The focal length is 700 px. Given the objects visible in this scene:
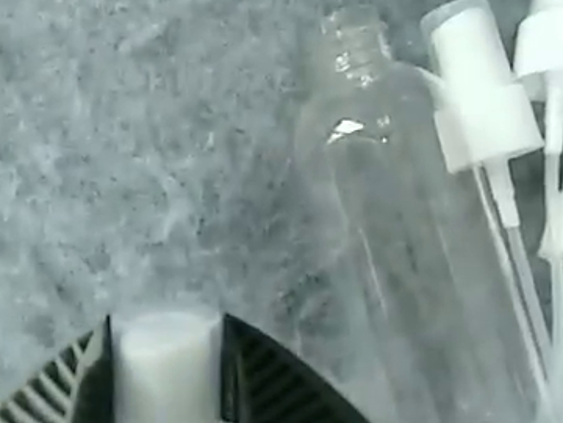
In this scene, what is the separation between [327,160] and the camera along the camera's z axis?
8.10 inches

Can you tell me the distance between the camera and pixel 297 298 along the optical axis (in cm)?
20.5

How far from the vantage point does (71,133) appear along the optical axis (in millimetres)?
214

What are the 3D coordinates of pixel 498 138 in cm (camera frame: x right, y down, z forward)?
(5.6, -1.9, 19.5)

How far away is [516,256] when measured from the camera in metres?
0.20

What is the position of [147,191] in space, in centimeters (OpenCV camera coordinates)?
(-4.0, -0.6, 21.0)

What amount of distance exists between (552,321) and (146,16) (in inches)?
5.82

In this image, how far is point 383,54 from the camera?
209 mm

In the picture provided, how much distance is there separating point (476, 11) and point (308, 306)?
0.09m

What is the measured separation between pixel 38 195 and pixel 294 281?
0.269 ft

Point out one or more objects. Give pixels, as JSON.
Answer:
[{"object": "clear bottle", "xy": [413, 278]}]

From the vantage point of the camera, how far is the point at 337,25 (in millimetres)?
216

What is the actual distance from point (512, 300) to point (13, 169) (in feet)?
0.49

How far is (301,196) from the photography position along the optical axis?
208mm

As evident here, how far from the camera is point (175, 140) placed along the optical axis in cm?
21.3
